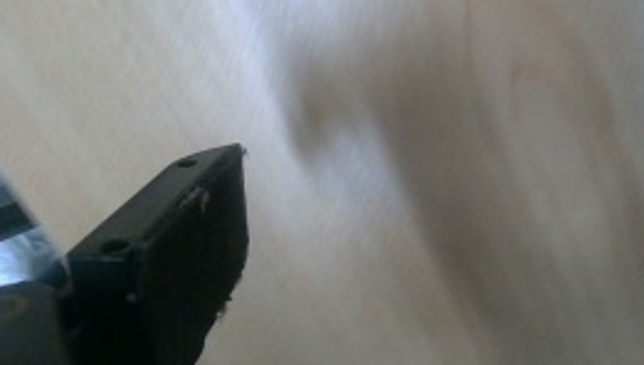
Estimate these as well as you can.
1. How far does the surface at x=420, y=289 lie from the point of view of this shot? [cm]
13.3 centimeters.
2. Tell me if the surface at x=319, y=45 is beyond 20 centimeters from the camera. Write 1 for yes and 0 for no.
0
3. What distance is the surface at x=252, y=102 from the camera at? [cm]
12.4 centimeters.
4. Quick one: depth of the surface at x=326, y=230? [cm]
13.3 centimeters.
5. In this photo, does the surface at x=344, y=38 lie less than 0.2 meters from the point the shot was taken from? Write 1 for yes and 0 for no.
1
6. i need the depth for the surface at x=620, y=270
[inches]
4.7 inches.
